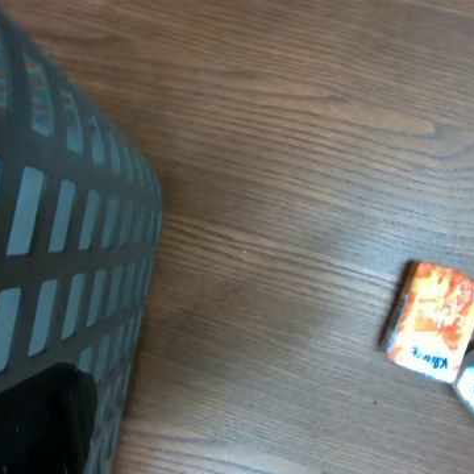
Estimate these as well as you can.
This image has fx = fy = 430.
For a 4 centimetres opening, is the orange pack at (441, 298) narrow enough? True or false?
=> False
